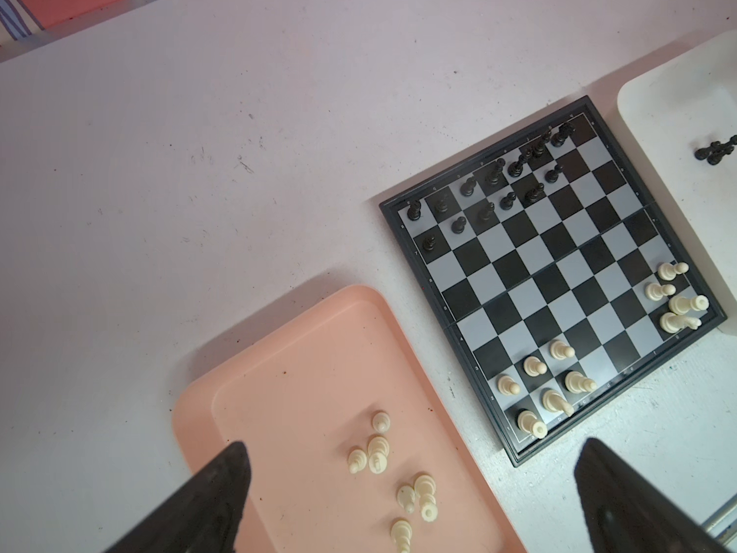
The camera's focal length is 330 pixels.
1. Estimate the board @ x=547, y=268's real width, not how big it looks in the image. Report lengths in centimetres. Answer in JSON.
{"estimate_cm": 24.5}
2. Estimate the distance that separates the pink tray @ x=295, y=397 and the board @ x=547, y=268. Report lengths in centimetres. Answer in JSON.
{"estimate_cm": 25.8}
